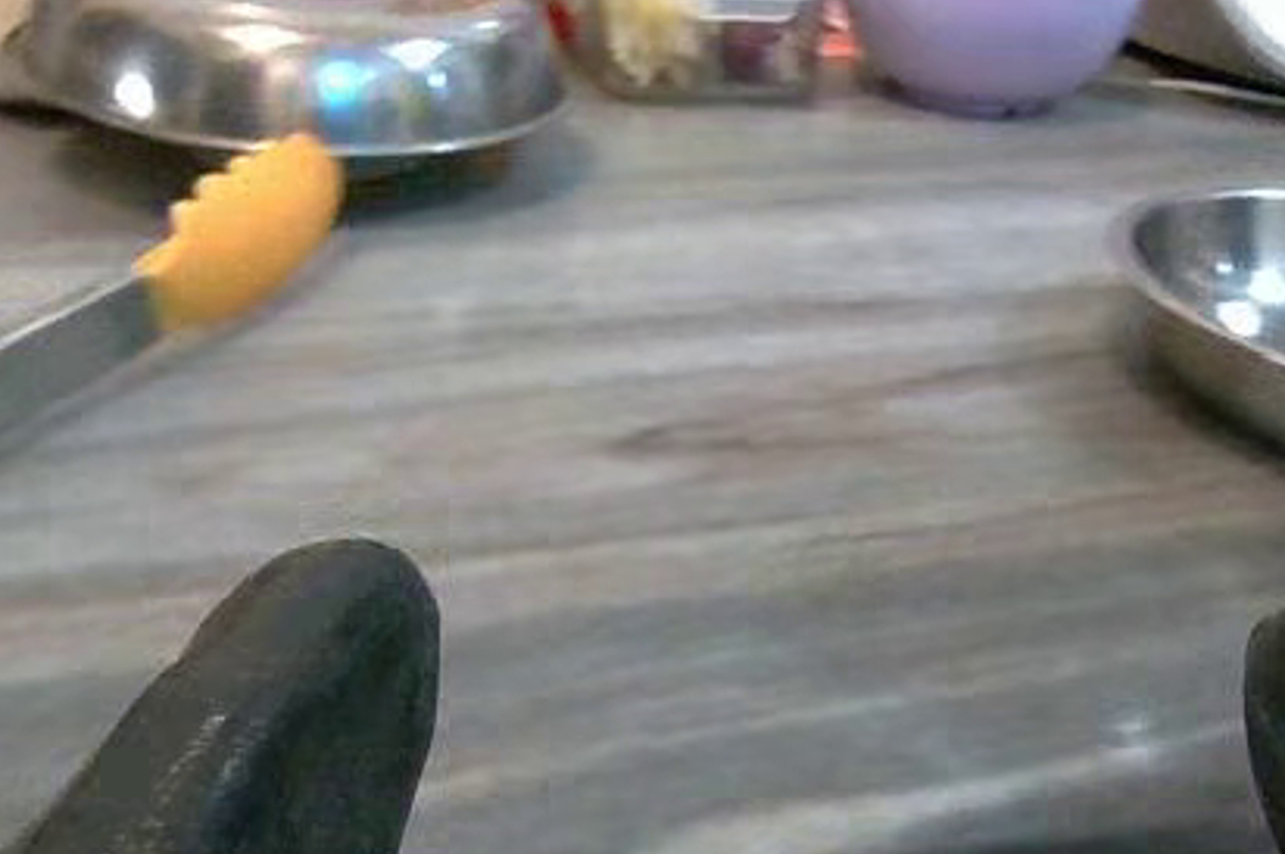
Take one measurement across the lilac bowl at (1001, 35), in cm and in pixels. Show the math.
True size: about 11.2 cm
Edge pixels: (855, 28), (1119, 42)
Size in the image = sqrt((1119 - 855)^2 + (42 - 28)^2) = 264 px
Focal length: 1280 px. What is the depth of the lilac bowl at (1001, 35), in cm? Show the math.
Depth = focal length * true size / size in the image = 1280 * 11.2 / 264 = 54.3 cm
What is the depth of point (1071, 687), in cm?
21.6
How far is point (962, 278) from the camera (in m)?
0.374
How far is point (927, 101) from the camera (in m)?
0.550
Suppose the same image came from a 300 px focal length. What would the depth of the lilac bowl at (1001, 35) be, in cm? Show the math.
Depth = focal length * true size / size in the image = 300 * 11.2 / 264 = 12.7 cm
